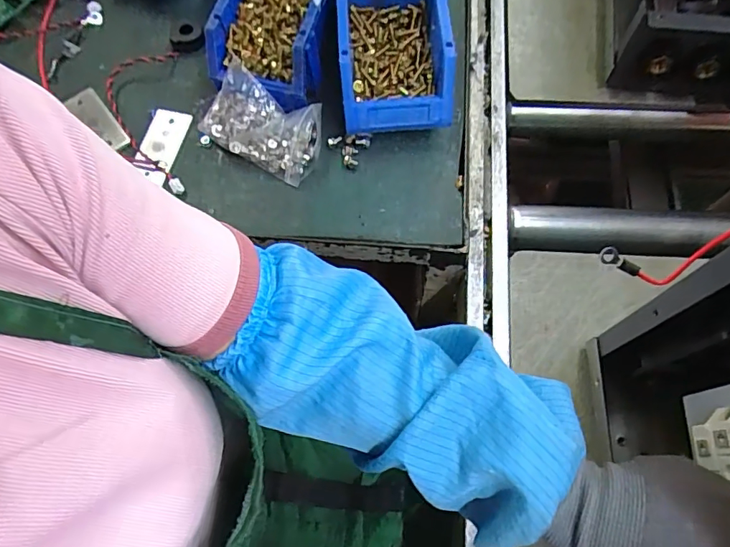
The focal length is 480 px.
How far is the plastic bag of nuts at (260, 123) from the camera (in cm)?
49.3
